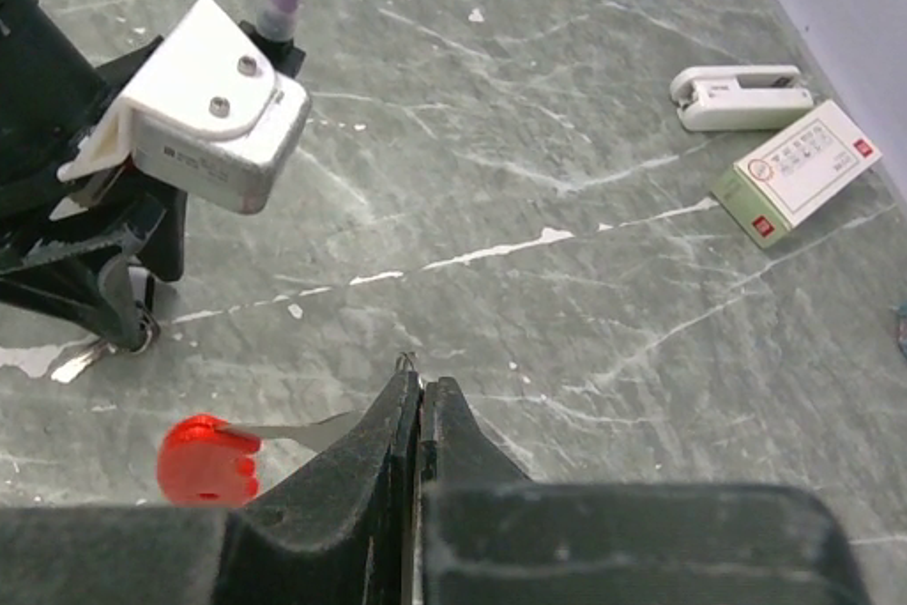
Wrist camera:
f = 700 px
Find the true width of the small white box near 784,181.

approximately 2.1in

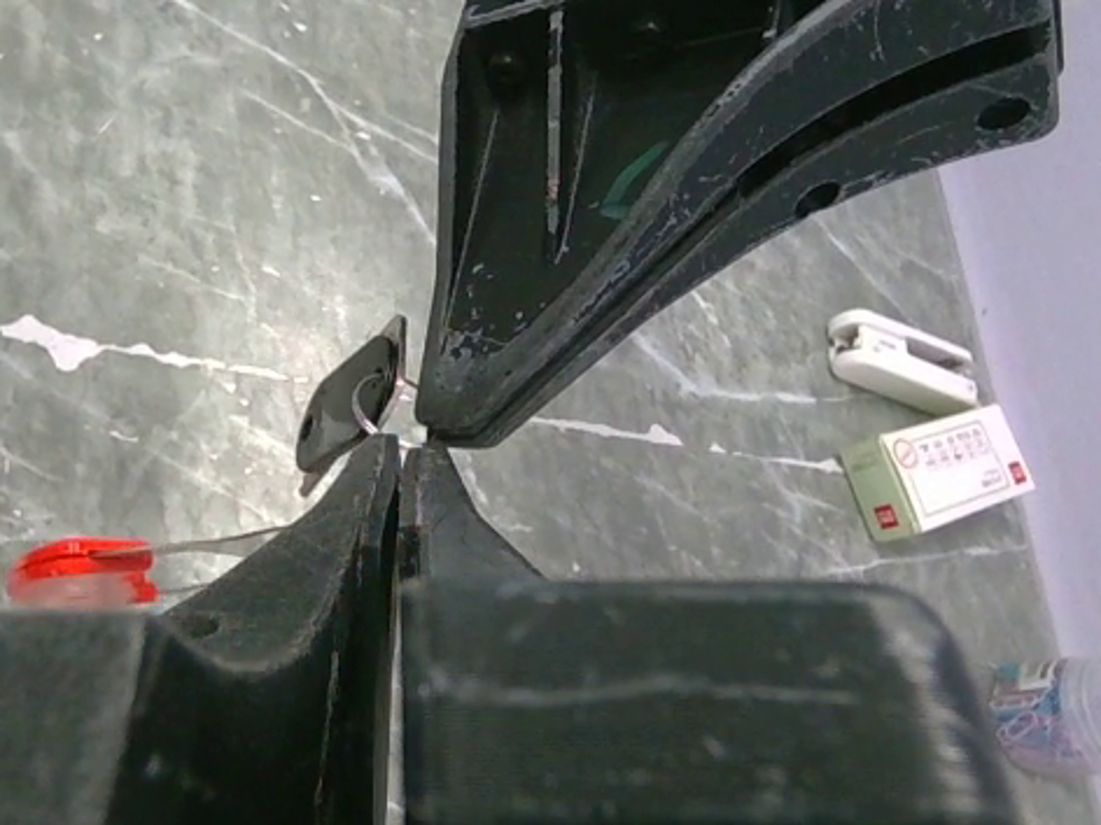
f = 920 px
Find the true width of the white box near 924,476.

approximately 2.1in

